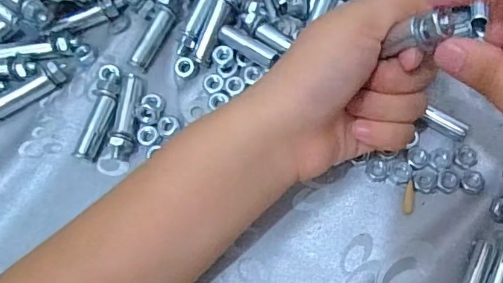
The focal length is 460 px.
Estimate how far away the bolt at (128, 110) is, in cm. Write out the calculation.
Endpoints: (133, 71), (118, 159)
Physical size ≈ 5.5 cm
Apparent size = √((133 − 118)² + (159 − 71)²) = 89 px
Depth = focal length × physical size / apparent size = 460 × 5.5 / 89 = 28.4 cm
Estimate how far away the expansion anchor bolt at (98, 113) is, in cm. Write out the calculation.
Endpoints: (114, 65), (86, 160)
Physical size ≈ 6.1 cm
Apparent size = √((114 − 86)² + (160 − 65)²) = 99 px
Depth = focal length × physical size / apparent size = 460 × 6.1 / 99 = 28.3 cm
